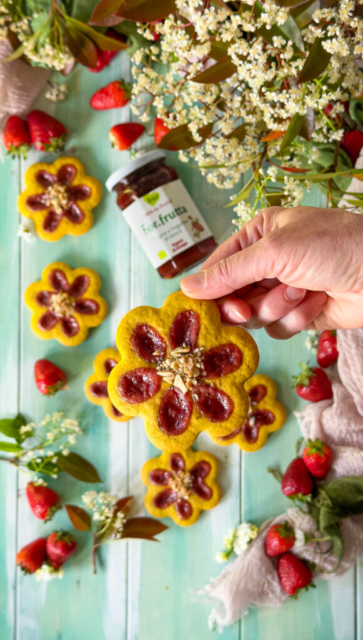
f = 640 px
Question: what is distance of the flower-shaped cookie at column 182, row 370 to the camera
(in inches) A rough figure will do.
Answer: About 14 in.

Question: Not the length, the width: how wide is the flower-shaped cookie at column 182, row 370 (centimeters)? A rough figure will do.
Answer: About 8 cm.

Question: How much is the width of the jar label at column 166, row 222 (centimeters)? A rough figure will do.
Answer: About 5 cm.

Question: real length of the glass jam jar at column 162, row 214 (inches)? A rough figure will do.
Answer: About 4 in.

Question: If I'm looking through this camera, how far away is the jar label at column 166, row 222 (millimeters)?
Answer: About 475 mm.

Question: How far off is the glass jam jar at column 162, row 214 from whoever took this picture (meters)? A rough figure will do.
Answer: About 0.47 m.

